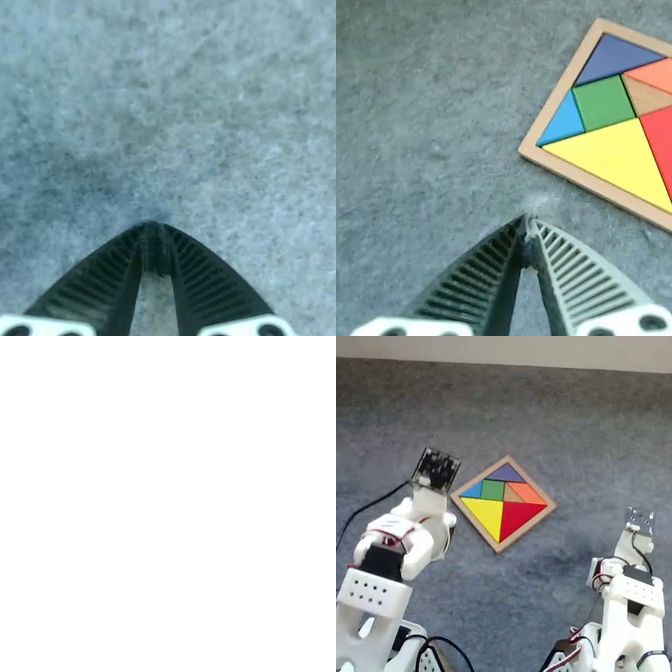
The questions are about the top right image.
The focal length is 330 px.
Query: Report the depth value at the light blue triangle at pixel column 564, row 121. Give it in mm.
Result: The distance from the camera to the light blue triangle at pixel column 564, row 121 is 231mm.
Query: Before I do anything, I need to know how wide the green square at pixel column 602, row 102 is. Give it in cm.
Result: The breadth of the green square at pixel column 602, row 102 is about 3.5cm.
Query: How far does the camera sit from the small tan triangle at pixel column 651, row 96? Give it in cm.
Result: The range from the camera to the small tan triangle at pixel column 651, row 96 is 22.6cm.
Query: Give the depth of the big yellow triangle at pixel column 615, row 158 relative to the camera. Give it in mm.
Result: The camera is separated from the big yellow triangle at pixel column 615, row 158 by 218mm.
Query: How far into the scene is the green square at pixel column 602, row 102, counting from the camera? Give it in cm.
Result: The green square at pixel column 602, row 102 sits 23.0cm from the camera.
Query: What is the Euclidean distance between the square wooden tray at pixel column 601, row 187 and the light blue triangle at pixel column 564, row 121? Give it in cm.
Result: Measured in 3D, the distance from the square wooden tray at pixel column 601, row 187 to the light blue triangle at pixel column 564, row 121 is 5.3cm.
